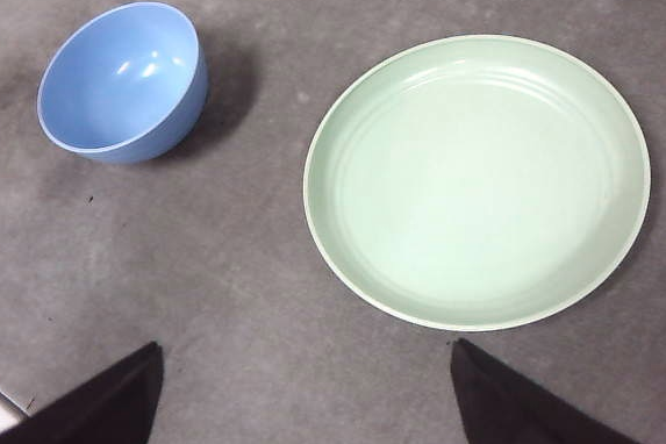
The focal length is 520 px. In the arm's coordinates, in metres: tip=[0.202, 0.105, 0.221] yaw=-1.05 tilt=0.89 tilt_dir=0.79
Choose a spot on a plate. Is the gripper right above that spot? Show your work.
Plate: at (479, 181)
Where the gripper would land: (417, 441)
Error right in the image ≈ 0.055 m
Error up in the image ≈ 0.153 m
Image right, in the arm's axes = (cos(yaw), sin(yaw)) = (cos(-1.05), sin(-1.05)) = (0.498, -0.867)
Image up, in the arm's axes = (-sin(yaw), cos(yaw)) = (0.867, 0.498)
Move = error right · image right + error up · image up = 0.055 · (0.498, -0.867) + 0.153 · (0.867, 0.498) = (0.160, 0.029) m
Goal = tip + move = (0.202, 0.105) + (0.160, 0.029) = (0.362, 0.134) m
Distance to move = √(0.160² + 0.029²) = 0.163 m
Lined up (within 0.02 m)? 0.163 ≥ 0.02, so no
